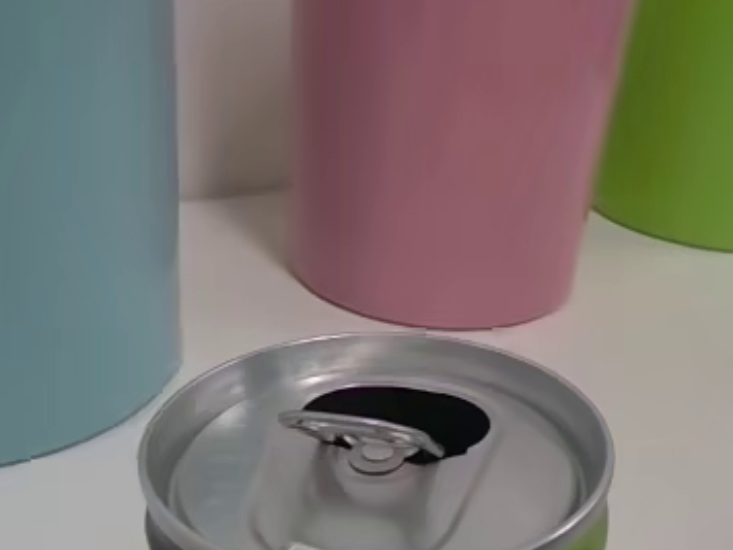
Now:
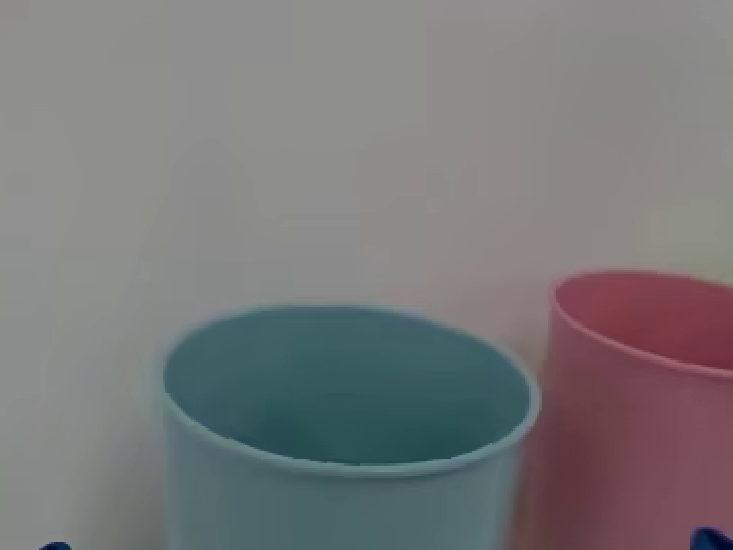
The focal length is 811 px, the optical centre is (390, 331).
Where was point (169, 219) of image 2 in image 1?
out of view
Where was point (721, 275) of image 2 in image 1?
out of view
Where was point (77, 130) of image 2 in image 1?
out of view
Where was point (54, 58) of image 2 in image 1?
out of view
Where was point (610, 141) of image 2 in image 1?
out of view
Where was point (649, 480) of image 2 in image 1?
out of view
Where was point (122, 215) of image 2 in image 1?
out of view
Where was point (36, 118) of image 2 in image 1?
out of view
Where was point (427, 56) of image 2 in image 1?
out of view
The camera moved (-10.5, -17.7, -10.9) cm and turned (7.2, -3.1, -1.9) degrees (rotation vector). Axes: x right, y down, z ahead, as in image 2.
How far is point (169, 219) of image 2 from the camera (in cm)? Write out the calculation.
Same point in image 1: out of view, so can't triangulate
Depth ≈ 44.4 cm
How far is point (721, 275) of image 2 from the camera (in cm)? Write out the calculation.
Same point in image 1: out of view, so can't triangulate
Depth ≈ 63.4 cm
